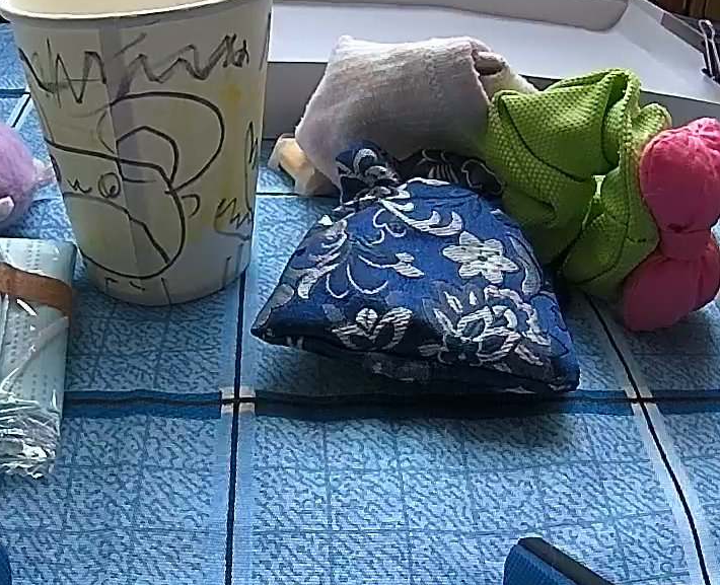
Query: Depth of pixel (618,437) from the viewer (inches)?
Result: about 7.5 inches
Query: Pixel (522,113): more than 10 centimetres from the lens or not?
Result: yes
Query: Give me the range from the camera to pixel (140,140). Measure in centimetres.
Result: about 18.2 centimetres
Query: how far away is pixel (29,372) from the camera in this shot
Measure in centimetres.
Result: about 17.2 centimetres
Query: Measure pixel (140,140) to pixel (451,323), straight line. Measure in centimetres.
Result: about 8.9 centimetres
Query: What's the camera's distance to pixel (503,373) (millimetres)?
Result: about 183 millimetres
